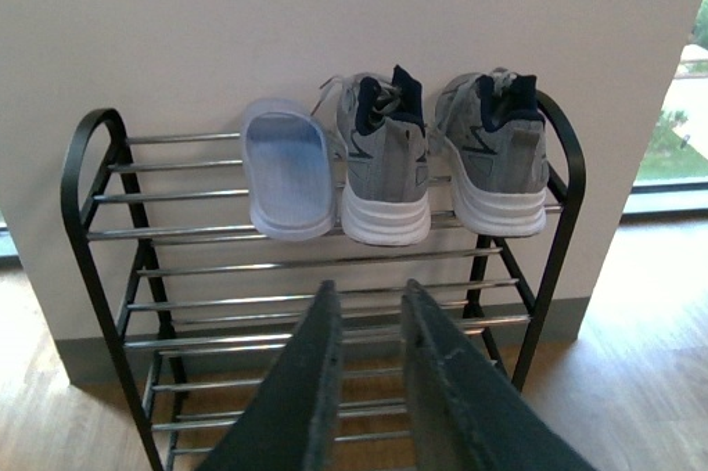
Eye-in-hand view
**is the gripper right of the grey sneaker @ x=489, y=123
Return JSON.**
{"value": false}

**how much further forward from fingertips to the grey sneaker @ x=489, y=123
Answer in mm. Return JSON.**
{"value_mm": 368}

